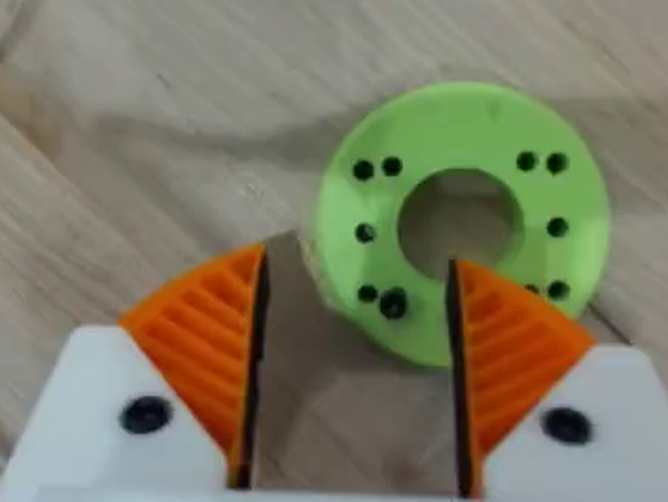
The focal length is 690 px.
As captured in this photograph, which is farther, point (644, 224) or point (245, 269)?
point (644, 224)

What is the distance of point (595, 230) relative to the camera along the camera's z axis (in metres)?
0.218

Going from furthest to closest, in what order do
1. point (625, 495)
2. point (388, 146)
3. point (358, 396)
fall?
point (358, 396)
point (388, 146)
point (625, 495)

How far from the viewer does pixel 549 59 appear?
0.222m

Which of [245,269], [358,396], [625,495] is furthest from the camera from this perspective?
[358,396]

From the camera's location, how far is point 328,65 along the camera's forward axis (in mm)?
227

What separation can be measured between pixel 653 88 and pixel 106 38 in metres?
0.180

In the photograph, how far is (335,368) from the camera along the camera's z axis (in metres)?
0.235

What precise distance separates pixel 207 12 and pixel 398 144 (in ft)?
0.262

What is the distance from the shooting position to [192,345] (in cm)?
16.9

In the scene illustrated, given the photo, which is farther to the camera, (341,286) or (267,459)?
(267,459)

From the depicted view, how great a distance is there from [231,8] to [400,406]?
0.144m

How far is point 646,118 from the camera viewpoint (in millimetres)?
222

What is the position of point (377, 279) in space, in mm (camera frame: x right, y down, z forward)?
(14, 9, 220)

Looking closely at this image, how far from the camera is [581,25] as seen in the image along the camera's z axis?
221 millimetres

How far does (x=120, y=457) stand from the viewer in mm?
133

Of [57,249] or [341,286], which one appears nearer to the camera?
[341,286]

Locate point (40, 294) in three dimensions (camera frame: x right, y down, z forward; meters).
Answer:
(-0.102, 0.015, 0.240)

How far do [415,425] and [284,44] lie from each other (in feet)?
0.441

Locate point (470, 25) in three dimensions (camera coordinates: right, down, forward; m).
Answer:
(0.044, -0.073, 0.223)

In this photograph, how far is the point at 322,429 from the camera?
237 millimetres

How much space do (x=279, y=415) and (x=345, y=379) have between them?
2.6 centimetres

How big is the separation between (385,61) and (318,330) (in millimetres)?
92
